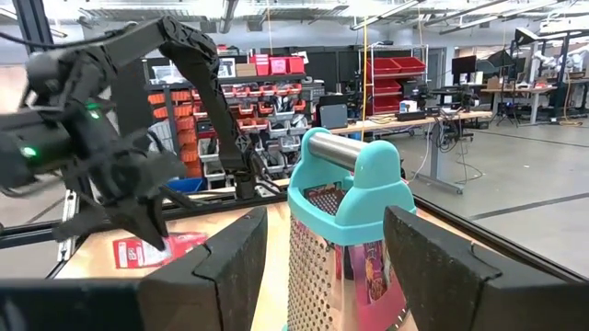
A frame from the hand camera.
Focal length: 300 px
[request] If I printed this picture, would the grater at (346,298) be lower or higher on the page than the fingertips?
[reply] In the picture, the grater at (346,298) appears lower than the fingertips.
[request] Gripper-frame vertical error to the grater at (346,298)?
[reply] The TCP, moving up or down in gripper coordinates to center on the grater at (346,298), needs to go 4.4 in down.
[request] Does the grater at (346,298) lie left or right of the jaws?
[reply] The grater at (346,298) is positioned to the gripper's right.
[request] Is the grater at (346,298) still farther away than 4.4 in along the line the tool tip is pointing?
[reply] no
